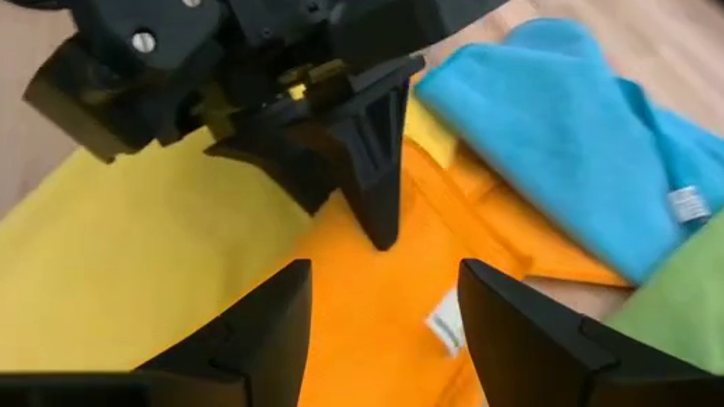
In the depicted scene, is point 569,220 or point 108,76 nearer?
point 108,76

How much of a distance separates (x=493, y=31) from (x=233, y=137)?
0.296 meters

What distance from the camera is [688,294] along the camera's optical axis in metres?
0.250

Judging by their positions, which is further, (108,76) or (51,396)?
(108,76)

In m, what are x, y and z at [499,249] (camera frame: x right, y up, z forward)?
(0.077, -0.026, 0.258)

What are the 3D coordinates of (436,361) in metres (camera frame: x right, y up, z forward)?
(0.034, -0.073, 0.212)

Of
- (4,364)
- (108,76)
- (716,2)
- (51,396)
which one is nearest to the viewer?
(51,396)

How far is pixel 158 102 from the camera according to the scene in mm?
141

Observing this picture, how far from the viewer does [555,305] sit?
0.269ft

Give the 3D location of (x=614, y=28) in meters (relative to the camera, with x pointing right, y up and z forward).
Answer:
(0.244, 0.169, 0.441)

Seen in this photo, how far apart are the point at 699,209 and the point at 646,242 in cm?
5.5

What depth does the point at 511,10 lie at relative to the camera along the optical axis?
0.427 m

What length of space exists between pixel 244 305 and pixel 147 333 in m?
0.146

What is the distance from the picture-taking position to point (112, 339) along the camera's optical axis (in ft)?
0.638

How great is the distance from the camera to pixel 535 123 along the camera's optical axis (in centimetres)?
28.3

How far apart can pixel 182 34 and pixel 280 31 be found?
0.113 feet

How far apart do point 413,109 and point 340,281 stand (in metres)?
0.119

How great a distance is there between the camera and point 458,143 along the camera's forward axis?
0.282 meters

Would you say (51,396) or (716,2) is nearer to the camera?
(51,396)

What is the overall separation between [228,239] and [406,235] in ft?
0.298

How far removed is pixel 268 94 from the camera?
177 millimetres

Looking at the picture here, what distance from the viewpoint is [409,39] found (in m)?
0.123

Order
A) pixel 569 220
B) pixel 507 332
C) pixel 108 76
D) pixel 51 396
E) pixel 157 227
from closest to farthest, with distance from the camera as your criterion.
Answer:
pixel 51 396 → pixel 507 332 → pixel 108 76 → pixel 157 227 → pixel 569 220
